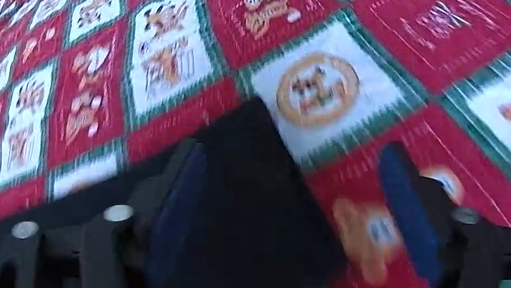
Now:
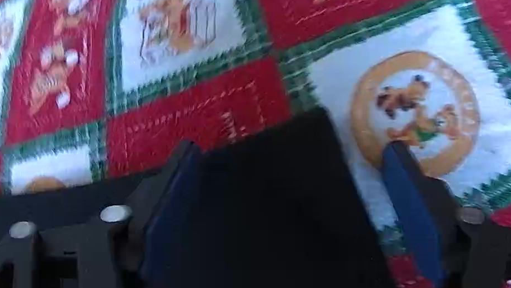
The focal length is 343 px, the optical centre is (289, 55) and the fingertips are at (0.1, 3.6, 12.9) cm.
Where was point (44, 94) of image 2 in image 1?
[76, 129]
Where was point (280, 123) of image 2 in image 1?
[233, 108]
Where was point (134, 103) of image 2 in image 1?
[145, 122]
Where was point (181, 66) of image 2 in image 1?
[174, 93]
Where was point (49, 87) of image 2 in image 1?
[80, 124]
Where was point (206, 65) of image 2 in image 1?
[190, 89]
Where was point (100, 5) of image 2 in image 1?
[113, 64]
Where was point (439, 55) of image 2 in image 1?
[330, 52]
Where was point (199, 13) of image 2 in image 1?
[182, 59]
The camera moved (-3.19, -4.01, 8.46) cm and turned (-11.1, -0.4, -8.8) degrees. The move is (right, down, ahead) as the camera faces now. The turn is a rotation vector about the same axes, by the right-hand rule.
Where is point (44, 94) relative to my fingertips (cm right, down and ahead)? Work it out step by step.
Match in image 1: (76, 129)
Lens distortion: large, but it has little effect on this depth
Corrected for the turn = (76, 129) rotated by (11.1, 0.4, 8.8) degrees = (79, 29)
Shift in y = 29 - 94 = -65 px
Pixels from centre = 29 - 55 = -26 px
Depth = (focal length * move down - pixels from centre * move ahead) / shift = (343 * (-4.01) - (-26) * 8.46) / (-65) = (-1375.43 - (-219.96)) / (-65) = -1155.47 / (-65) = 17.8 cm
Right of the camera ~ -15.8 cm
Down from the camera ~ 2.5 cm
Offset = (right, down, depth) - fingertips = (-15.8, 2.5, 17.8) - (0.1, 3.6, 12.9) = (-15.9, -1.1, 4.9) cm
Would the fingertips close on that exact spot? no
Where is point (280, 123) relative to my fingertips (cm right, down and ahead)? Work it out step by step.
Match in image 1: (233, 108)
Lens distortion: small
Corrected for the turn = (233, 108) rotated by (11.1, 0.4, 8.8) degrees = (234, 32)
Shift in y = 32 - 123 = -91 px
Pixels from centre = 32 - 55 = -23 px
Depth = (focal length * move down - pixels from centre * move ahead) / shift = (343 * (-4.01) - (-23) * 8.46) / (-91) = (-1375.43 - (-194.58)) / (-91) = -1180.85 / (-91) = 13.0 cm
Right of the camera = (x - centre x) * depth / focal length = (280 - 289) * 13.0 / 343 = -0.3 cm
Down from the camera = (y - centre y) * depth / focal length = (123 - 55) * 13.0 / 343 = 2.6 cm
Offset = (right, down, depth) - fingertips = (-0.3, 2.6, 13.0) - (0.1, 3.6, 12.9) = (-0.4, -1.0, 0.1) cm
Would the fingertips close on that exact spot? maybe
